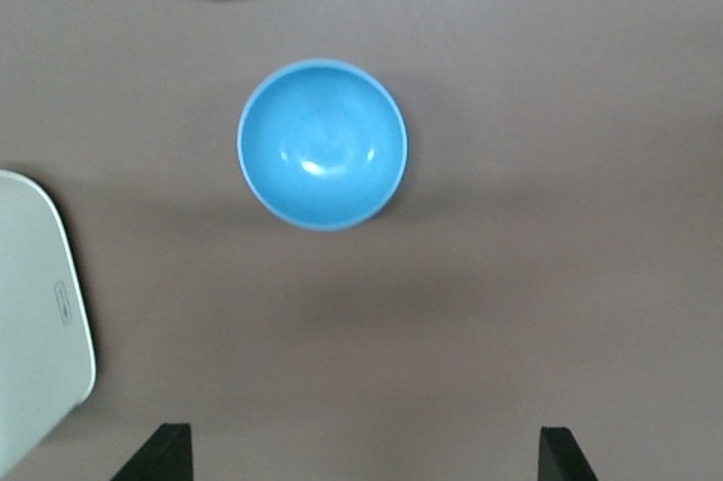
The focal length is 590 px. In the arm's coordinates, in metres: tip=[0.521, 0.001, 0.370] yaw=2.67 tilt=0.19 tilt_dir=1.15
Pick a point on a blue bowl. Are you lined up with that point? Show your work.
Blue bowl: pixel (321, 143)
Going straight down, the gripper lands at: (388, 186)
Offset right in the image ≈ -0.058 m
Offset up in the image ≈ 0.030 m
Image right, in the arm's axes = (cos(yaw), sin(yaw)) = (cos(2.67), sin(2.67)) = (-0.891, 0.454)
Image up, in the arm's axes = (-sin(yaw), cos(yaw)) = (-0.454, -0.891)
Move = offset right * image right + offset up * image up = -0.058 * (-0.891, 0.454) + 0.030 * (-0.454, -0.891) = (0.038, -0.053) m
Target = tip + move = (0.521, 0.001) + (0.038, -0.053) = (0.559, -0.052) m
Length of the move = sqrt(0.038^2 + (-0.053)^2) = 0.065 m
Lined up (within 0.02 m)? 0.065 >= 0.02, so no
